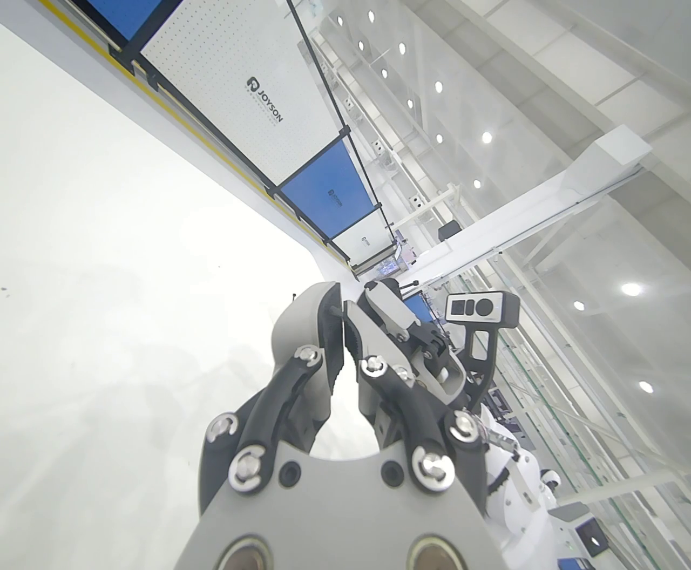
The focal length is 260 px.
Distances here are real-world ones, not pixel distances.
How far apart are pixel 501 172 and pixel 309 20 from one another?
4.373 m

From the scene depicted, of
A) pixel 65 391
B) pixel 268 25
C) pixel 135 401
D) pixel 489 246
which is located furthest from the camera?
pixel 489 246

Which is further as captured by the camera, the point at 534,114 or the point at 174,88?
the point at 534,114

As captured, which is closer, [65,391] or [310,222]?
[65,391]

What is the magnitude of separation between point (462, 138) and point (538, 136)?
1397mm

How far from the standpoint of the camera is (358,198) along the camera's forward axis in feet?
9.613

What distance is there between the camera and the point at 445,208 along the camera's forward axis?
4.883 m

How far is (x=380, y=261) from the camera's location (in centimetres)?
436.0

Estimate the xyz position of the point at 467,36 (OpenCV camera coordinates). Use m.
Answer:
(1.667, -3.400, 3.039)

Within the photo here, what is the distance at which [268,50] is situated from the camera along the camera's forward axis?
145.4 cm

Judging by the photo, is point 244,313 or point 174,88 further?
point 174,88

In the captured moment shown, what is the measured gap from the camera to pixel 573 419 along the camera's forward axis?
4112mm

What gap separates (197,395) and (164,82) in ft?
6.733

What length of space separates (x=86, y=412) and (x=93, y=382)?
2.0 cm

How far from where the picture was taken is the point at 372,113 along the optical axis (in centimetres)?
520.0

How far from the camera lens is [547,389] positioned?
4426 millimetres

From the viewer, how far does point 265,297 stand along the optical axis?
0.419 metres

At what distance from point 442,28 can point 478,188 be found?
7.546 feet

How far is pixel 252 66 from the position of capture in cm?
149.9

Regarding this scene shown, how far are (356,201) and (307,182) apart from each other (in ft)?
2.366

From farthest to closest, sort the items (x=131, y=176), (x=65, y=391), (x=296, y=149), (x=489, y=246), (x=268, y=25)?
(x=489, y=246), (x=296, y=149), (x=268, y=25), (x=131, y=176), (x=65, y=391)

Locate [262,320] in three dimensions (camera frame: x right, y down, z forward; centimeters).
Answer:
(-11.7, 3.3, 37.6)

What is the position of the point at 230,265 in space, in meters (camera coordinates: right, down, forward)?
(-0.165, -0.053, 0.374)
